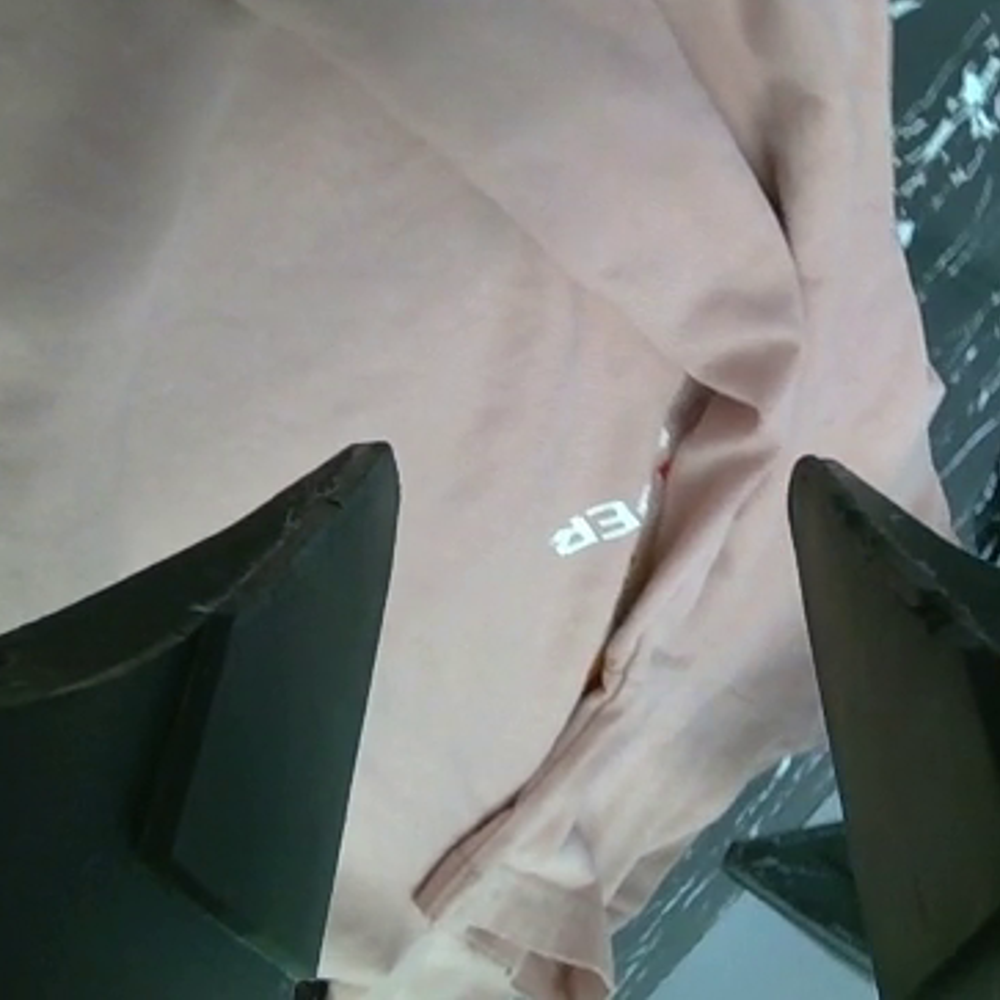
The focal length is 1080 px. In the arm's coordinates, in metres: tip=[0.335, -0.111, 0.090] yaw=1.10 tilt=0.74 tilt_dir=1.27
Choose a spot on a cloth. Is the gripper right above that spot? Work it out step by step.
Cloth: at (257, 75)
Spot straight below the gripper: (300, 224)
Error right in the image ≈ -0.001 m
Error up in the image ≈ 0.030 m
Image right, in the arm's axes = (cos(yaw), sin(yaw)) = (cos(1.10), sin(1.10)) = (0.454, 0.891)
Image up, in the arm's axes = (-sin(yaw), cos(yaw)) = (-0.891, 0.454)
Move = error right · image right + error up · image up = -0.001 · (0.454, 0.891) + 0.030 · (-0.891, 0.454) = (-0.027, 0.013) m
Target = tip + move = (0.335, -0.111) + (-0.027, 0.013) = (0.308, -0.098) m
Distance to move = √((-0.027)² + 0.013²) = 0.030 m
Lined up (within 0.02 m)? 0.030 ≥ 0.02, so no
